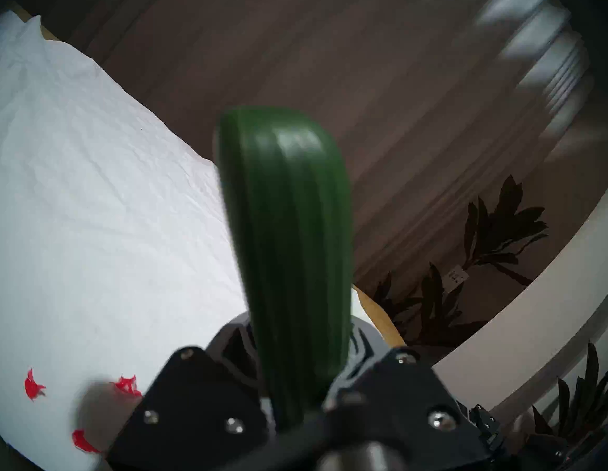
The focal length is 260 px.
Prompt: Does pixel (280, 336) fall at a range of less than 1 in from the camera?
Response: no

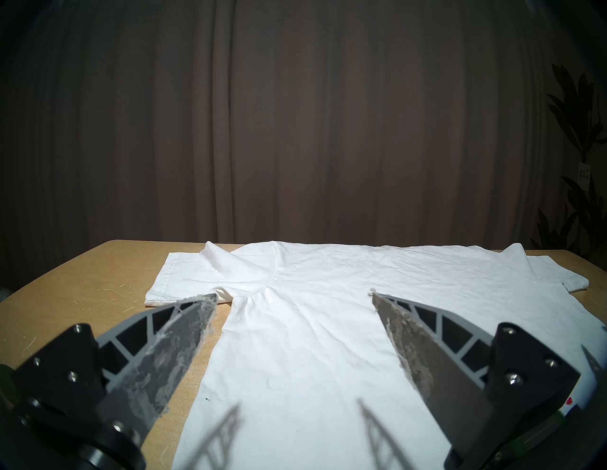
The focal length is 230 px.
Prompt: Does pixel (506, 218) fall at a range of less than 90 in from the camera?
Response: yes

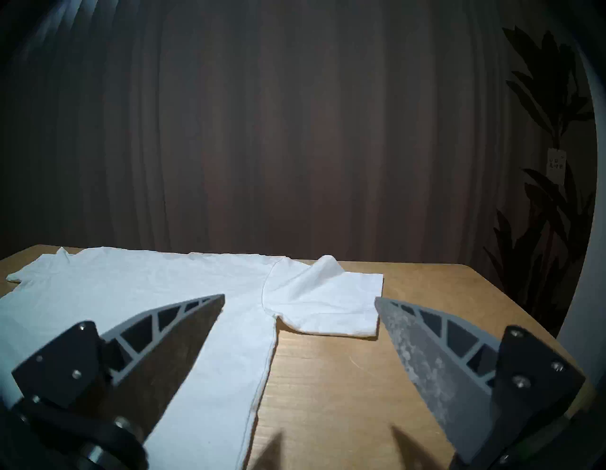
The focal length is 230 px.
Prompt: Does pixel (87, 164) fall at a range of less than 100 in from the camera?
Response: yes

